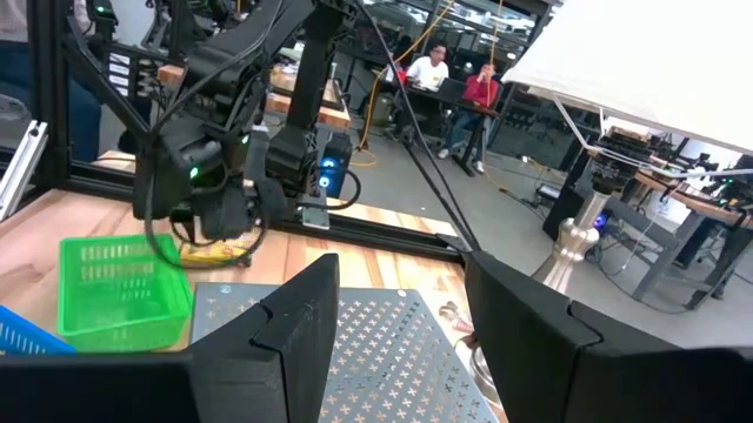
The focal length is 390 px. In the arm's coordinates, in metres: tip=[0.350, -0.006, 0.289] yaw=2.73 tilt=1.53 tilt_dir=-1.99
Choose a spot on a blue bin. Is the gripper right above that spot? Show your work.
Blue bin: pixel (25, 340)
Going straight down, the gripper lands: below the picture
Error right in the picture ≈ -0.242 m
Error up in the picture ≈ 0.151 m
Picture right, in the arm's axes = (cos(yaw), sin(yaw)) = (cos(2.73), sin(2.73)) = (-0.916, 0.400)
Picture up, in the arm's axes = (-sin(yaw), cos(yaw)) = (-0.400, -0.916)
Move = error right × picture right + error up × picture up = -0.242 × (-0.916, 0.400) + 0.151 × (-0.400, -0.916) = (0.161, -0.235) m
Target = tip + move = (0.350, -0.006) + (0.161, -0.235) = (0.511, -0.241) m
Length of the move = √(0.161² + (-0.235)²) = 0.285 m
Lined up (within 0.02 m)? 0.285 ≥ 0.02, so no
